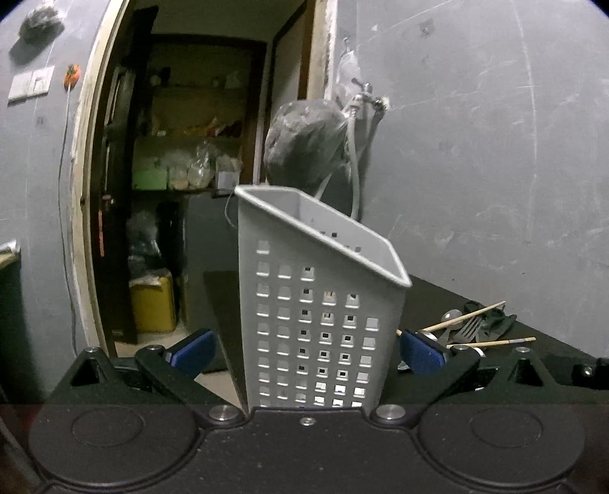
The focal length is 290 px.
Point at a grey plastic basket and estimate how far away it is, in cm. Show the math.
Location: (322, 284)
Edge pixels: (240, 302), (404, 294)
Size in the image = √((404 − 240)² + (302 − 294)²) = 164 px
Real size ≈ 7.5 cm
Distance from the camera = focal length × real size / size in the image = 290 × 7.5 / 164 = 13.3 cm
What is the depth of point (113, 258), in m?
1.29
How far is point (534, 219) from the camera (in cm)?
38.9
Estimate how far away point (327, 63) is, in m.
0.80
